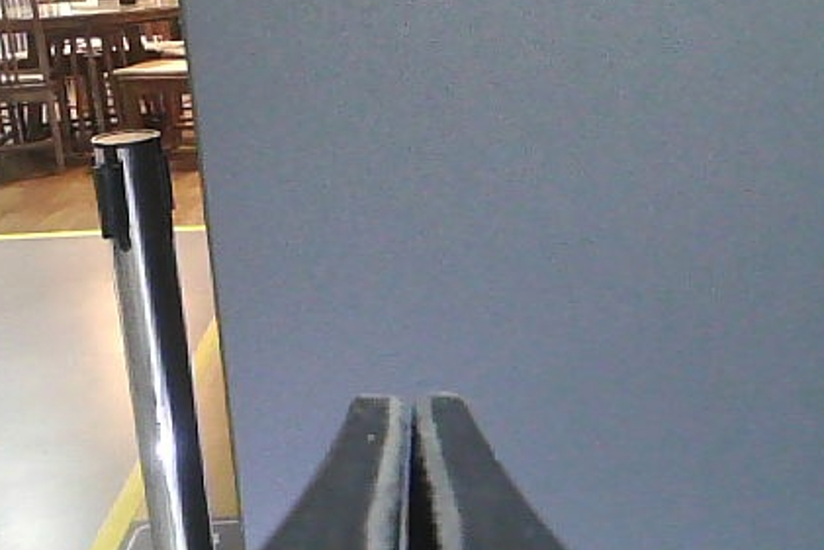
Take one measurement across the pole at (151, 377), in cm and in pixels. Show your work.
Physical size ≈ 5.7 cm
Opposite edges: (130, 381), (188, 371)
Size in pixels = √((188 - 130)² + (381 - 371)²) = 59 px
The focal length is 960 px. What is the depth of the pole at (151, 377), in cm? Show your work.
Distance from the camera = focal length × physical size / size in pixels = 960 × 5.7 / 59 = 92.7 cm
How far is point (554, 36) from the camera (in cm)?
48.6
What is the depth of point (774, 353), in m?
0.539
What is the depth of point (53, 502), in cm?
190.9
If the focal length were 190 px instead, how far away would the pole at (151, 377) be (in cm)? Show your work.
Distance from the camera = focal length × physical size / size in pixels = 190 × 5.7 / 59 = 18.4 cm
